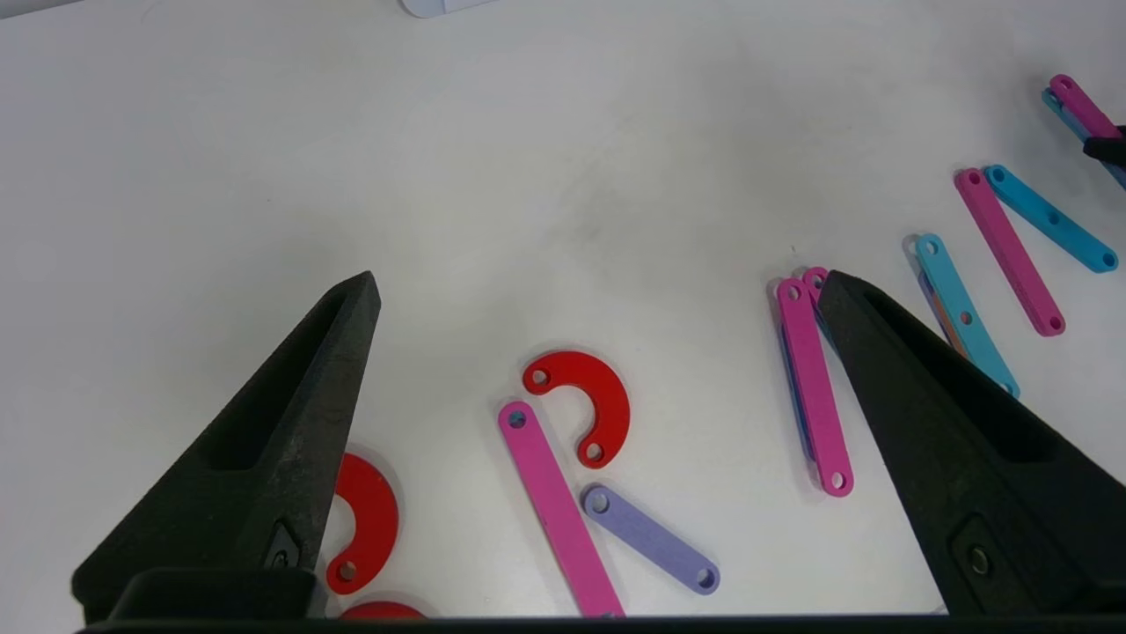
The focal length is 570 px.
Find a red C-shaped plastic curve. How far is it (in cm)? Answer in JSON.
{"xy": [361, 482], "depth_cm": 28.3}
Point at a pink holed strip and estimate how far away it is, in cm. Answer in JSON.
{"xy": [975, 190], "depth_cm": 39.1}
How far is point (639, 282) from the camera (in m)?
0.34
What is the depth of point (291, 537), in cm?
8.0
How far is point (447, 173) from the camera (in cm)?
33.4
